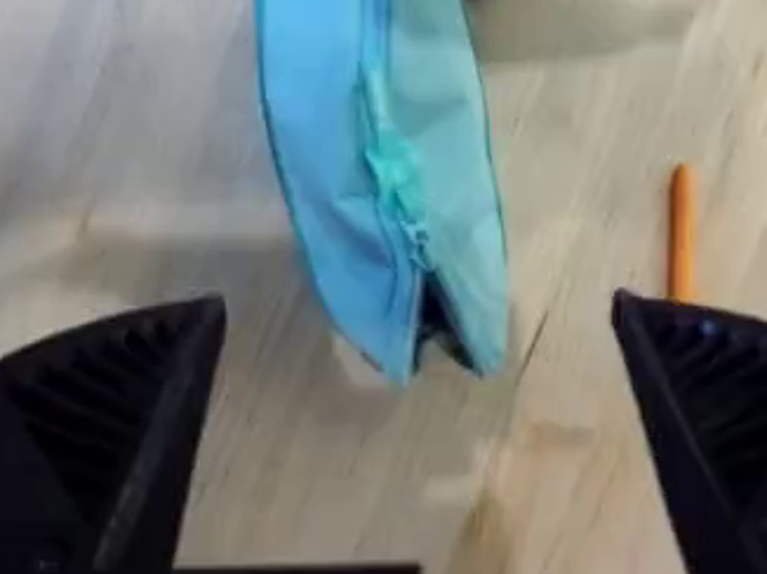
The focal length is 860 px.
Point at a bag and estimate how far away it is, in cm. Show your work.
Pixel: (375, 102)
Edge pixels: (267, 122), (482, 90)
Span in pixels = √((482 − 267)² + (122 − 90)²) = 217 px
True span ≈ 8.4 cm
Distance from the camera = focal length × true span / span in pixels = 860 × 8.4 / 217 = 33.3 cm
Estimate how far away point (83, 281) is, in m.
0.371
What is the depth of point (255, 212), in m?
0.383
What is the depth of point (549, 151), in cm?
40.6
